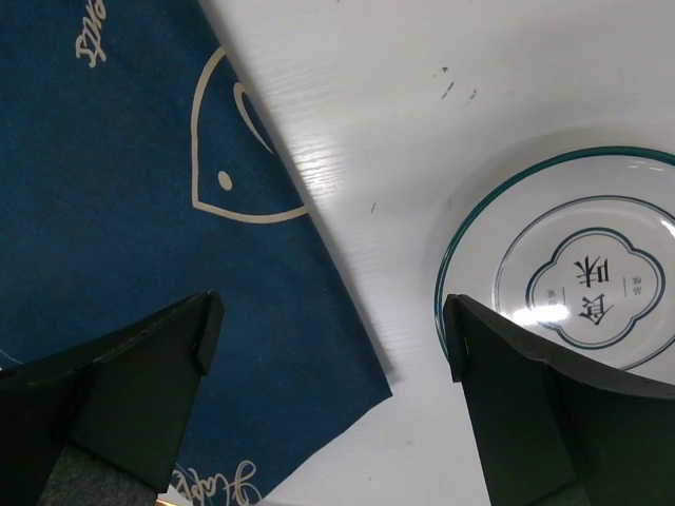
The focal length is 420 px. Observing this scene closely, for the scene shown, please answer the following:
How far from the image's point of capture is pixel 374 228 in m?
0.263

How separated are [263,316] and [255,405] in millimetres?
73

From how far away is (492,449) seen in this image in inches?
4.27

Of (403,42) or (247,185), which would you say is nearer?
(403,42)

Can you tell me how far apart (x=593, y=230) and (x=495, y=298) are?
7.1 cm

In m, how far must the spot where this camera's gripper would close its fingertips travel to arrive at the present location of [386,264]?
0.123

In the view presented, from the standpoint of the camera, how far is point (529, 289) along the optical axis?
26.1cm

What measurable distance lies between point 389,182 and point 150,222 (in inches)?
6.42

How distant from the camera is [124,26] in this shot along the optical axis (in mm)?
248

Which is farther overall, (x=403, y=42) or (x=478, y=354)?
(x=403, y=42)

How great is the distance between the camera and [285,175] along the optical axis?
0.850 feet

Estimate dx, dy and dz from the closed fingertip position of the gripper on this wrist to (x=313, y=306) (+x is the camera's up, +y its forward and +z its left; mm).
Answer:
(-19, 132, 17)

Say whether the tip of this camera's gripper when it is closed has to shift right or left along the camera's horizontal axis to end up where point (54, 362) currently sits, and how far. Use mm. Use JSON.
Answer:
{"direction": "left", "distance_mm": 55}

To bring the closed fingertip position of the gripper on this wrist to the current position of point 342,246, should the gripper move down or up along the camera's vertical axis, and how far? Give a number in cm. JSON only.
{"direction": "up", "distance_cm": 2.2}

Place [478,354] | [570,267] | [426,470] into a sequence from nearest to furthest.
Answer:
1. [478,354]
2. [570,267]
3. [426,470]

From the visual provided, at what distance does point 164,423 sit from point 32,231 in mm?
257

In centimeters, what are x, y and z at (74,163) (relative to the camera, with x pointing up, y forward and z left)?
(5.8, 27.5, 18.3)

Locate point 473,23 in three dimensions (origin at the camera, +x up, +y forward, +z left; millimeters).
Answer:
(125, 227, -70)

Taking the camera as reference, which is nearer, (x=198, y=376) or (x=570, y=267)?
(x=198, y=376)

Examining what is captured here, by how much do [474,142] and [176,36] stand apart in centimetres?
18.8

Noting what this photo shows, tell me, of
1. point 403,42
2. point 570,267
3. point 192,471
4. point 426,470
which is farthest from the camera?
point 192,471

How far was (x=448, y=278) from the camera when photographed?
0.871 feet

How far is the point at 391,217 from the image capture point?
0.260m

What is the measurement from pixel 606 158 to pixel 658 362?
0.138 m

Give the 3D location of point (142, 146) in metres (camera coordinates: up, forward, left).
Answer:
(0.067, 0.266, 0.132)

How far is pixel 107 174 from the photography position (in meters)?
0.274

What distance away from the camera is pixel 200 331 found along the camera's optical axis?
0.138 m
